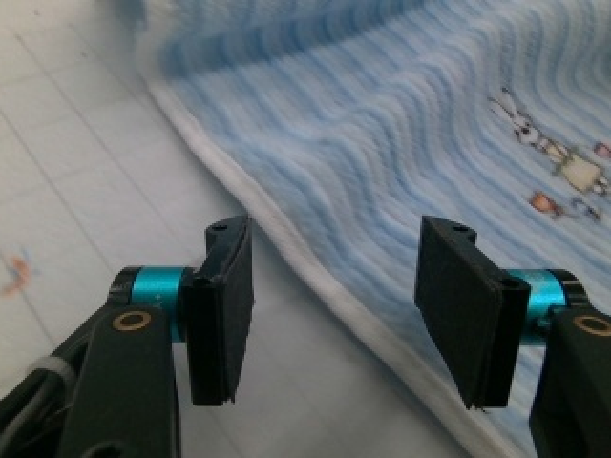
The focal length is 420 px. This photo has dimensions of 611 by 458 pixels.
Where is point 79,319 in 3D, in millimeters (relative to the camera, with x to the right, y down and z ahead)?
(-56, 23, 101)

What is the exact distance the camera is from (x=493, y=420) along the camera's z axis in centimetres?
9.2

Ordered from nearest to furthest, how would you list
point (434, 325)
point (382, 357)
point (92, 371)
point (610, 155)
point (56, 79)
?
point (92, 371) < point (434, 325) < point (382, 357) < point (56, 79) < point (610, 155)

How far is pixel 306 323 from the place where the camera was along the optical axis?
0.376 feet

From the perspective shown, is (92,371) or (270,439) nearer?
(92,371)

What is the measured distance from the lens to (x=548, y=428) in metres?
0.068

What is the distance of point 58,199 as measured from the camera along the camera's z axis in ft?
0.386

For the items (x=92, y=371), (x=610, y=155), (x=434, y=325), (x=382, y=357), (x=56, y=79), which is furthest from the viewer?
(x=610, y=155)

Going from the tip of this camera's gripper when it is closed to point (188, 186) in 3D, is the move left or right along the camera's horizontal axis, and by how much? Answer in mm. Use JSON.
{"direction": "left", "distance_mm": 44}

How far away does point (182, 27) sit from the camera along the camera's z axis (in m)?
0.153

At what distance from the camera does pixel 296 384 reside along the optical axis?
0.104 m

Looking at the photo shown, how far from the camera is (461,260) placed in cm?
8.2

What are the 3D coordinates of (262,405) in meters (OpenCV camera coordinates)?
(-0.010, 0.043, 0.100)

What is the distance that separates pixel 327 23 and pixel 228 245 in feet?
0.462

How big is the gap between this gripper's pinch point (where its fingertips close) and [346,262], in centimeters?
1.5

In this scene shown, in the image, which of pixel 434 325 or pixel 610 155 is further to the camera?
pixel 610 155

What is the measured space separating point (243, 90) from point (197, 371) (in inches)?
4.59

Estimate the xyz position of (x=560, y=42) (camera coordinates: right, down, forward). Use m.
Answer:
(0.128, -0.094, 0.210)

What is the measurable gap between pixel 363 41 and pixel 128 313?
169 millimetres

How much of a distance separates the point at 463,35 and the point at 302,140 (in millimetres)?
111

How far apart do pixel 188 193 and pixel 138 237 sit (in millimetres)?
21

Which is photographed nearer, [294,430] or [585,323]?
[585,323]

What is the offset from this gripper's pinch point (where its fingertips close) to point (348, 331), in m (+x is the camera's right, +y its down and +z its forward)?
(0.005, 0.021, 0.002)

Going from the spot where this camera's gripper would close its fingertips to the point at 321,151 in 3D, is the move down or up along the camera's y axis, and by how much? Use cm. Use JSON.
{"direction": "up", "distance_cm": 3.2}

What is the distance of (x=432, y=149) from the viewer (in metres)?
0.164

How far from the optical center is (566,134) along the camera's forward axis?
195 millimetres

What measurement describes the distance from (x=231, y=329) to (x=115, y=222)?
0.063m
